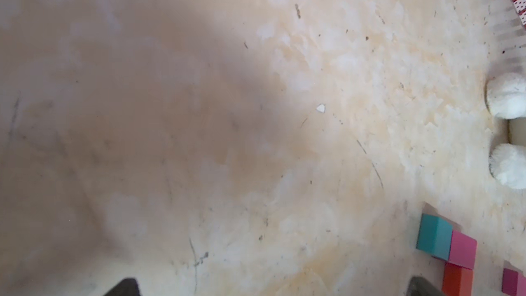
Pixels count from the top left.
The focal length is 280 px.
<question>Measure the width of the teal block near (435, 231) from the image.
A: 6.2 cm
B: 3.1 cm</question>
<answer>B</answer>
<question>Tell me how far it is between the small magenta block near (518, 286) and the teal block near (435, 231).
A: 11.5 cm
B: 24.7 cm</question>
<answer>B</answer>
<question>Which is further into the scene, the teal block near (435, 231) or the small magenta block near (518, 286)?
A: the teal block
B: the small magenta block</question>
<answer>B</answer>
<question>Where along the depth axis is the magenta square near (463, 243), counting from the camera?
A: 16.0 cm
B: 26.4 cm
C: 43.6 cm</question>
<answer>B</answer>
